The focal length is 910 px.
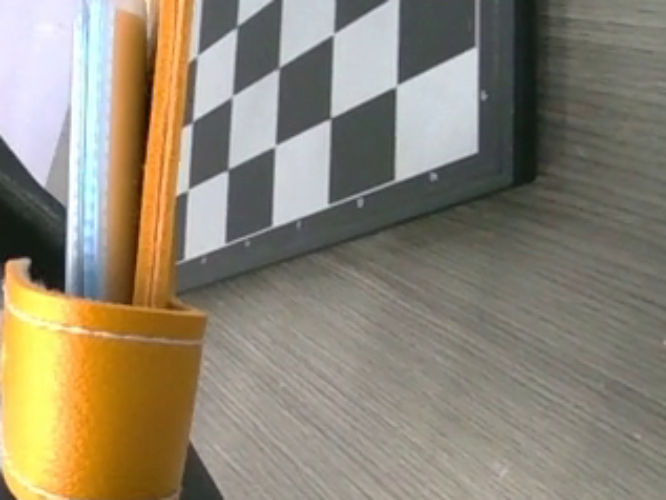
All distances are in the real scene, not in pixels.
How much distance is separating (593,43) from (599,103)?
0.81 inches

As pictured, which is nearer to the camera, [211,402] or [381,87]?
[381,87]

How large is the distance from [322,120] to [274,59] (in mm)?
53

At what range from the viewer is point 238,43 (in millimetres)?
433

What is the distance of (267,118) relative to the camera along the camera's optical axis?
400mm

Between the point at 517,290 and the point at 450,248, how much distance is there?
0.112 ft

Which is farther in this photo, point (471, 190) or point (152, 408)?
point (471, 190)

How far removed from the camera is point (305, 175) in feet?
1.21

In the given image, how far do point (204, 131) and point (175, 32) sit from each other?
34.3 cm

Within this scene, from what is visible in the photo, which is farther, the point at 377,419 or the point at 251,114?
the point at 251,114

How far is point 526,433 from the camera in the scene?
287mm

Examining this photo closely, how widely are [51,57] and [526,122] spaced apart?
0.51 metres

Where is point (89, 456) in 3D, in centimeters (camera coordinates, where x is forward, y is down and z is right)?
(9.1, 2.2, -2.5)

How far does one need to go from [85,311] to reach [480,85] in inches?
9.25

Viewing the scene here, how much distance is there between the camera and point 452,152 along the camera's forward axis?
30.9cm

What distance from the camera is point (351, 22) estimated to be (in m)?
0.37

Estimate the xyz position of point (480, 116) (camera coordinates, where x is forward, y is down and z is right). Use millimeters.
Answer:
(304, -41, 43)

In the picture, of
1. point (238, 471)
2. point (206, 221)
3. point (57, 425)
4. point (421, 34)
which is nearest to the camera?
point (57, 425)

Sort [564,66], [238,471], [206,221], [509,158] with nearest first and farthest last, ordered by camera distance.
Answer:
1. [509,158]
2. [564,66]
3. [238,471]
4. [206,221]

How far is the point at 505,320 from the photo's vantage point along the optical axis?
11.97 inches

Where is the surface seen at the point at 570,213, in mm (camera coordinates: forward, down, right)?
(294, -10, 68)

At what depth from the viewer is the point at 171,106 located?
10.2cm

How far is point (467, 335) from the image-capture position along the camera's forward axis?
315 mm
